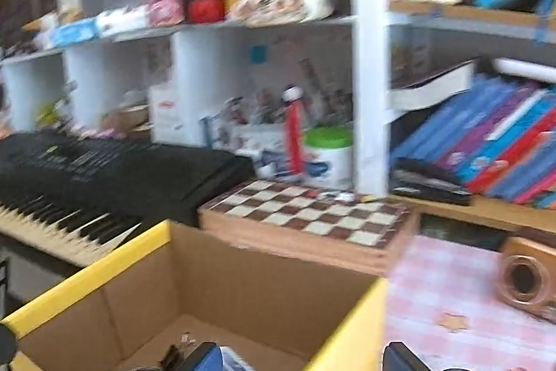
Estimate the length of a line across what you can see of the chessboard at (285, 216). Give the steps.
True size ≈ 29.7 cm
Edges: (210, 201), (408, 243)
Apparent size = √((408 − 210)² + (243 − 201)²) = 202 px
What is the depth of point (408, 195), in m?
0.68
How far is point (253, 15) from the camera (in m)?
0.63
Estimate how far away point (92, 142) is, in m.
0.95
